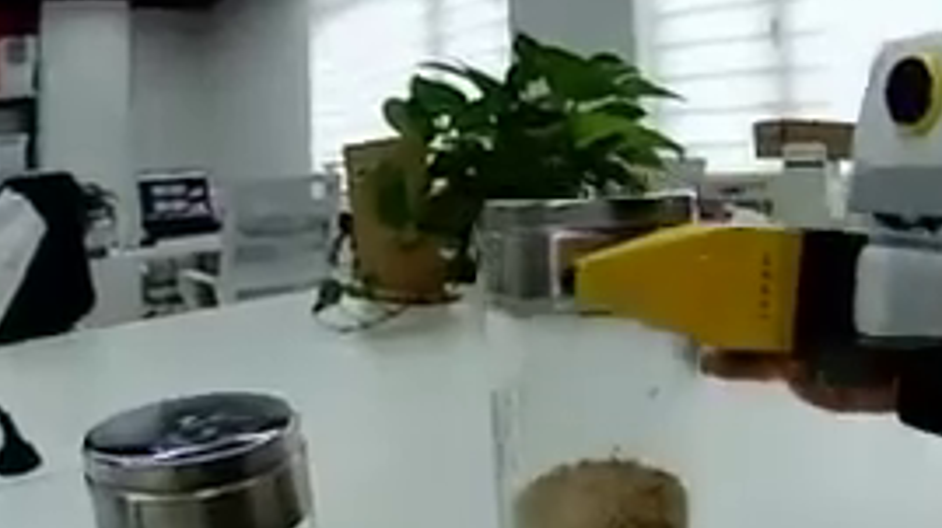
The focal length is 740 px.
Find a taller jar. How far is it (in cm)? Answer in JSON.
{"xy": [590, 382], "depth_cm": 16.7}
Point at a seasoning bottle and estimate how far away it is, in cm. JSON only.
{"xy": [201, 484], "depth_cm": 14.3}
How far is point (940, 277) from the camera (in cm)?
15.3
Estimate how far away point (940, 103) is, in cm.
19.2
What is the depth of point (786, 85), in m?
2.29
